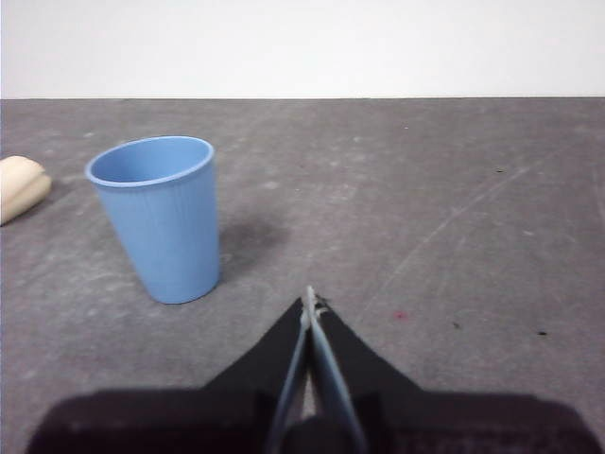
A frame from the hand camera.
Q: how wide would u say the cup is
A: My estimate is 69 mm.
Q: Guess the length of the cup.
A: 118 mm end to end.
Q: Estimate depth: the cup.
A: Estimated at 260 mm.
